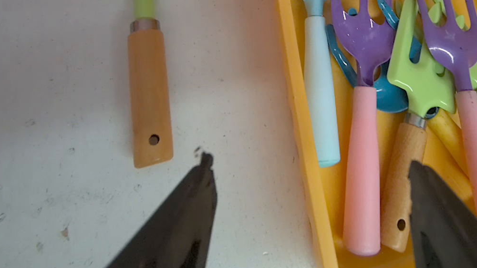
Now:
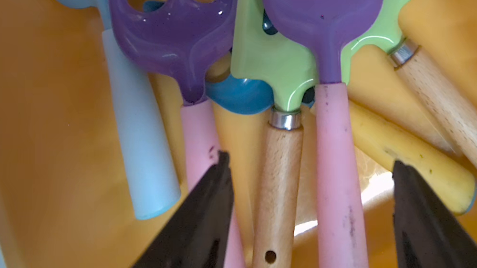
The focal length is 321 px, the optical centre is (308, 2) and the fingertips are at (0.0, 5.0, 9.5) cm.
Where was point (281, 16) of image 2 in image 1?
[433, 43]
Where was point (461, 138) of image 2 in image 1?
out of view
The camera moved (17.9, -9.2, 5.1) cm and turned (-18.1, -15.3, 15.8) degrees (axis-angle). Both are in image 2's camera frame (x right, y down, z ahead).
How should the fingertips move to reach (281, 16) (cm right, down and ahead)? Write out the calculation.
Match in image 1: (433, 43)
Lens distortion: small
With the camera's turn undone = (433, 43) rotated by (18.1, 15.3, -15.8) degrees = (544, -117)
Disparity in x = 544 - 281 = 263 px
Pixels from centre = 544 - 308 = 236 px
Depth = (focal length · move right - pixels from centre · move ahead) / disparity = (321 · 17.9 - 236 · 5.1) / 263 = (5745.9 - 1203.6) / 263 = 4542.3 / 263 = 17.3 cm
Right of the camera = (x - centre x) · depth / focal length = (281 - 308) · 17.3 / 321 = -1.5 cm
Down from the camera = (y - centre y) · depth / focal length = (16 - 2) · 17.3 / 321 = 0.8 cm
From the fingertips = (right, down, depth) - fingertips = (-1.5, 0.8, 17.3) - (0.0, 5.0, 9.5) = (-1.5, -4.2, 7.8) cm
Is that point where the fingertips would close? no
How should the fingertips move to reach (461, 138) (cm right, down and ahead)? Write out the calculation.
Match in image 1: out of view, so can't triangulate
Estimated depth ≈ 18.2 cm
Right of the camera ≈ 8.7 cm
Down from the camera ≈ 7.2 cm
From the fingertips = (right, down, depth) - fingertips = (8.7, 7.2, 18.2) - (0.0, 5.0, 9.5) = (8.7, 2.2, 8.7) cm
Is that point where the fingertips would close? no
